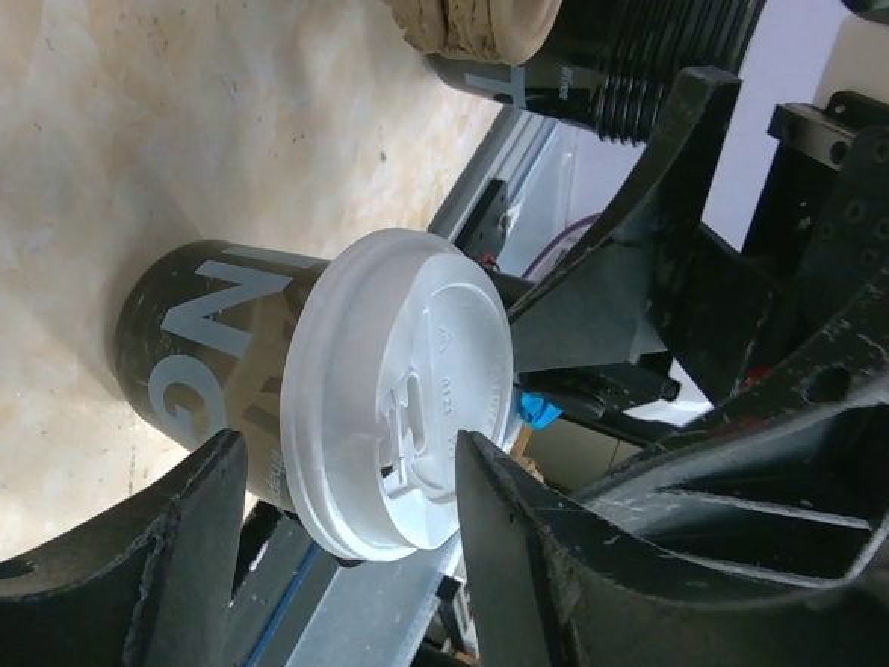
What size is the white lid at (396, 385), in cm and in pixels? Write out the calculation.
Real size ≈ 8.3 cm
Edge pixels: (375, 560), (416, 233)
Apparent size = √((416 - 375)² + (560 - 233)²) = 330 px
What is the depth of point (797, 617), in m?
0.039
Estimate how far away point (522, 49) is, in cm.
21.8
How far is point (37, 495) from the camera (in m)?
0.200
